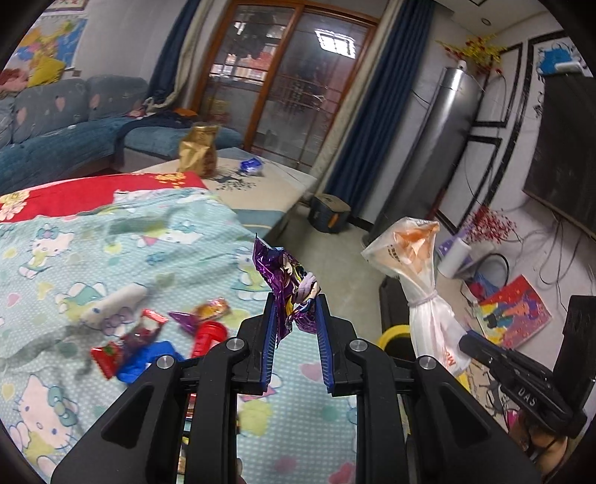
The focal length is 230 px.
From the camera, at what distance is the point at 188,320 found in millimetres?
212

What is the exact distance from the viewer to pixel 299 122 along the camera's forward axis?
2165mm

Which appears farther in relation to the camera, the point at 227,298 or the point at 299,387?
the point at 227,298

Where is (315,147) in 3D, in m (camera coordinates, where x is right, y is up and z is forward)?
(0.180, 0.976, 2.229)

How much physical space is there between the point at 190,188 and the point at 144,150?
1372 mm

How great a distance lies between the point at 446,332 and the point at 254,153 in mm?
2556

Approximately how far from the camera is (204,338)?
8.09 inches

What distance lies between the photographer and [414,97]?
158.4cm

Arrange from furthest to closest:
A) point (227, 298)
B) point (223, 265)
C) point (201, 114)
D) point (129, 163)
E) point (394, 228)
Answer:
point (201, 114)
point (129, 163)
point (223, 265)
point (227, 298)
point (394, 228)

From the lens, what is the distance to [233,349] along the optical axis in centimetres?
7.1

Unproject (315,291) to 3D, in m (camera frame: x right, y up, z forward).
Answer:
(0.009, -0.026, 0.120)

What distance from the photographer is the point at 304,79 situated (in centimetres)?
195.4

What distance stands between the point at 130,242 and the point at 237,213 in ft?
1.743

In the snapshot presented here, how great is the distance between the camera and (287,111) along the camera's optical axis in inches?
84.20

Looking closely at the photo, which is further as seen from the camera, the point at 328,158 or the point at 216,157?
the point at 328,158

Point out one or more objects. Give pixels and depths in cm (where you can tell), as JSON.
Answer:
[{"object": "blue sofa", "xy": [55, 126]}, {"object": "gold bag", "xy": [199, 150], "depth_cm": 86.3}, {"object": "purple foil wrapper", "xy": [289, 283], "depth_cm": 11.5}, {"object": "blue packet", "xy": [252, 165], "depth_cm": 119.7}, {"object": "Hello Kitty cloth", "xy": [111, 246], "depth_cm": 26.0}]

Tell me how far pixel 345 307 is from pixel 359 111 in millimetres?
1559

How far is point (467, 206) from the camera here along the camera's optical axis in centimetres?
127.8
